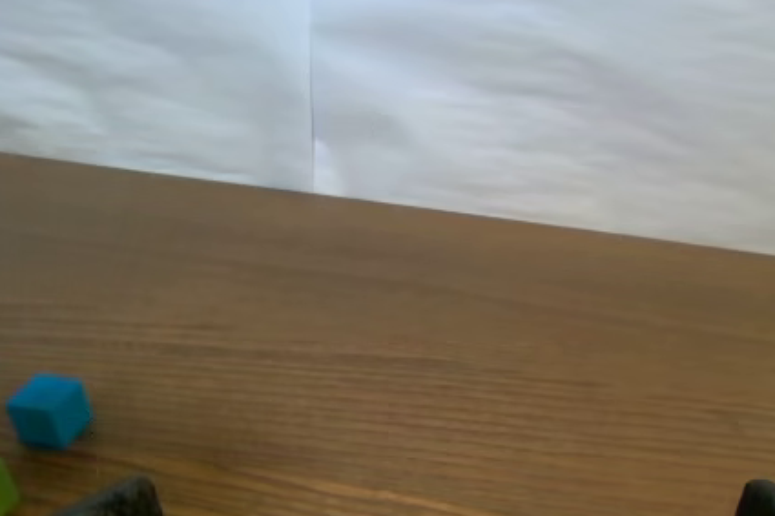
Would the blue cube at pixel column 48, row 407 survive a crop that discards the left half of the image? no
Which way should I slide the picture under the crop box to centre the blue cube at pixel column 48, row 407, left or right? right
